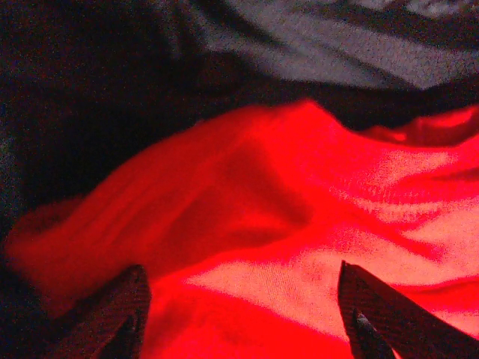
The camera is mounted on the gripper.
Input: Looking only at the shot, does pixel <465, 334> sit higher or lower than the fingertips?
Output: lower
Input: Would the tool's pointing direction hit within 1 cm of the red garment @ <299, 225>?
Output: no
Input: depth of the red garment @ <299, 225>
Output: approx. 11.0 cm
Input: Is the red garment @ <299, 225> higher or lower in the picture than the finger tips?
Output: higher
